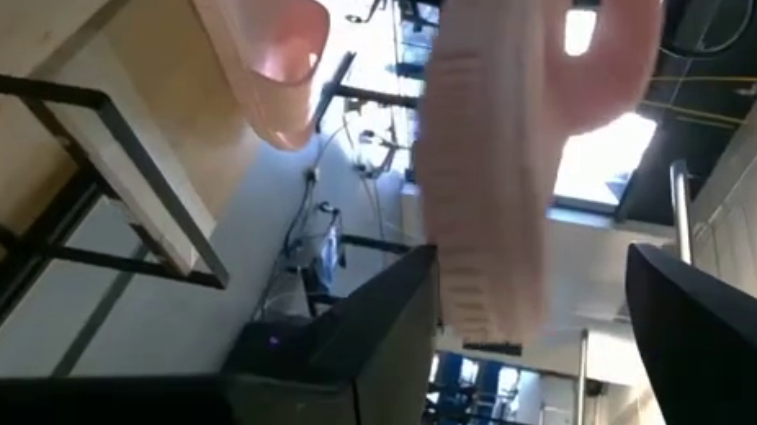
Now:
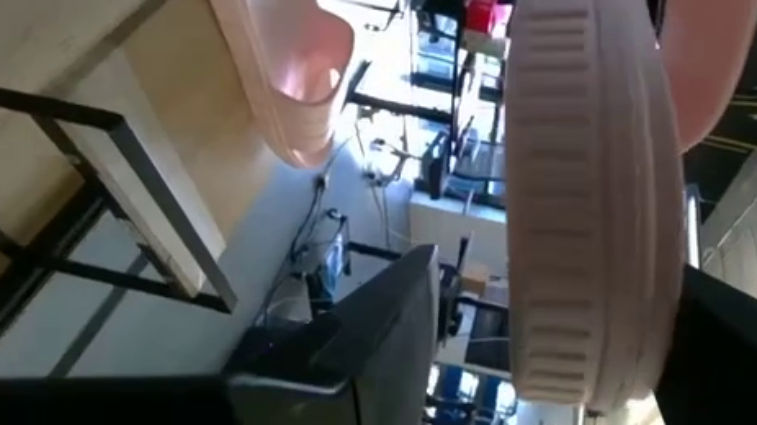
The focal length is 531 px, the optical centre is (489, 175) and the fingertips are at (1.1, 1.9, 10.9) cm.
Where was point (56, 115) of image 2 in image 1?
[45, 97]
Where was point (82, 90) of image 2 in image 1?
[68, 73]
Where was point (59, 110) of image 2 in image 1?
[48, 92]
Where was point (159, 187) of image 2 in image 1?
[148, 166]
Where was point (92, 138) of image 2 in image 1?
[81, 118]
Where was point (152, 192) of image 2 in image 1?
[142, 171]
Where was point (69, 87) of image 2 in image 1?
[55, 70]
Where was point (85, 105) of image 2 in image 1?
[73, 85]
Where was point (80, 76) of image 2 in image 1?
[65, 59]
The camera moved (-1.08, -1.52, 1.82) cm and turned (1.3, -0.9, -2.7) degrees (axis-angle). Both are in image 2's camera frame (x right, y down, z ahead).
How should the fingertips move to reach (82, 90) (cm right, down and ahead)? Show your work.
In image 1: (68, 73)
Lens distortion: small
Without the rotation = (68, 73) rotated by (-1.3, 0.9, 2.7) degrees = (88, 67)
Disparity in y = 67 - 90 = -23 px
Pixels from centre = 67 - 175 = -108 px
Depth = (focal length * move down - pixels from centre * move ahead) / disparity = (531 * (-1.52) - (-108) * 1.82) / (-23) = (-807.12 - (-196.56)) / (-23) = -610.56 / (-23) = 26.5 cm
Right of the camera ≈ -20.6 cm
Down from the camera ≈ -4.3 cm
Offset = (right, down, depth) - fingertips = (-20.6, -4.3, 26.5) - (1.1, 1.9, 10.9) = (-21.7, -6.2, 15.6) cm
Is that point where the fingertips would close? no
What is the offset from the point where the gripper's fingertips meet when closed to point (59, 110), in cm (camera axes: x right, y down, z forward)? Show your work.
In image 1: (48, 92)
Lens distortion: small
Without the rotation = (48, 92) rotated by (-1.3, 0.9, 2.7) degrees = (68, 85)
Disparity in y = 85 - 110 = -25 px
Pixels from centre = 85 - 175 = -90 px
Depth = (focal length * move down - pixels from centre * move ahead) / disparity = (531 * (-1.52) - (-90) * 1.82) / (-25) = (-807.12 - (-163.8)) / (-25) = -643.32 / (-25) = 25.7 cm
Right of the camera ≈ -21.1 cm
Down from the camera ≈ -3.2 cm
Offset = (right, down, depth) - fingertips = (-21.1, -3.2, 25.7) - (1.1, 1.9, 10.9) = (-22.2, -5.1, 14.8) cm
Is that point where the fingertips would close? no
